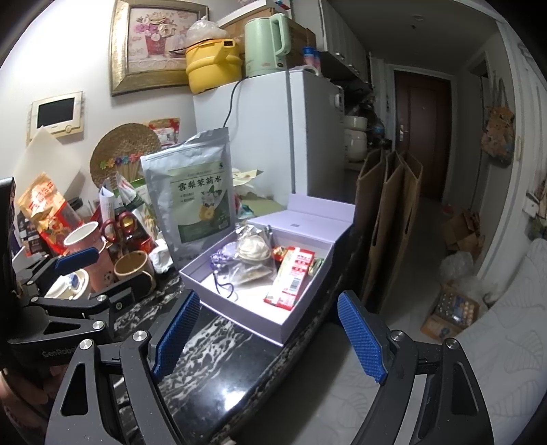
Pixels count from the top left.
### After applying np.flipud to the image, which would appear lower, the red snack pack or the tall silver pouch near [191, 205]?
the tall silver pouch

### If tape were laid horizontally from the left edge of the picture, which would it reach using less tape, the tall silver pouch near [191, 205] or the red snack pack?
the tall silver pouch

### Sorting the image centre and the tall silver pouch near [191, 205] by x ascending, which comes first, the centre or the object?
the object

